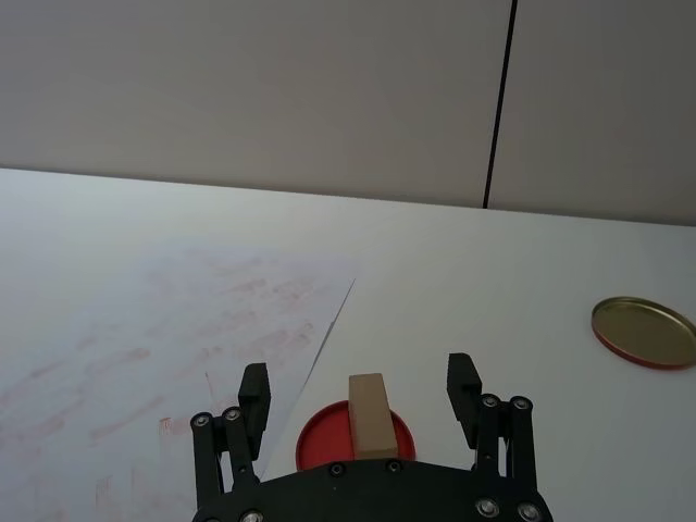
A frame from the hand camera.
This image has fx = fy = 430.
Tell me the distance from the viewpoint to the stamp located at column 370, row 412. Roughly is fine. Around 21 cm.
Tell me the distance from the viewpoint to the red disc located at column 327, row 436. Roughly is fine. Around 24 cm.
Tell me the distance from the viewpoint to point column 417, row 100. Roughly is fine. Around 40 cm.
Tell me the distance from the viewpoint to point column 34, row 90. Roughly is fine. Around 51 cm.
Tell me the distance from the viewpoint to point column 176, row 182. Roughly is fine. Around 53 cm.
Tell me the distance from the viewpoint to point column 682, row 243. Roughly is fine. Around 37 cm.
